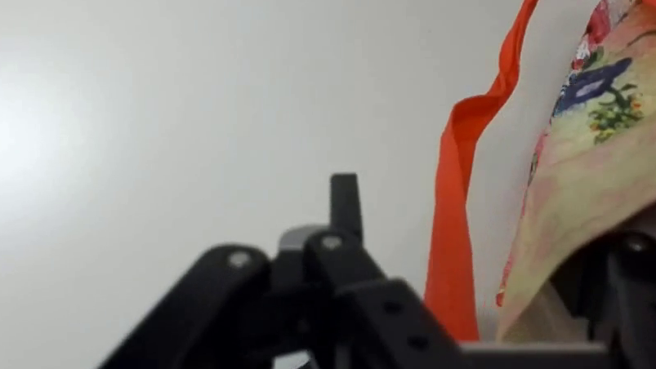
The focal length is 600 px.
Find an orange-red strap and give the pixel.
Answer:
(454, 177)

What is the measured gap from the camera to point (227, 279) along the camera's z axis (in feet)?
0.366

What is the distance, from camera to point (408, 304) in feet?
0.324

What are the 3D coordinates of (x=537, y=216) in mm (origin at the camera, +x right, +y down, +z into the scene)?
(51, 8, 146)

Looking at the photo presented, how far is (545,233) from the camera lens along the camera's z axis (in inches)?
5.52

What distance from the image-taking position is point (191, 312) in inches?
4.07

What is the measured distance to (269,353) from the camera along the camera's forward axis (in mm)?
121

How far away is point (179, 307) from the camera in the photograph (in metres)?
0.105

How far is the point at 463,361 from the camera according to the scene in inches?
3.33

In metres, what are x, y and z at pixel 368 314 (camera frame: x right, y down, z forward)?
(0.006, 0.020, 0.095)

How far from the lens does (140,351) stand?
0.094 metres

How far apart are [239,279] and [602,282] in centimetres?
7.0
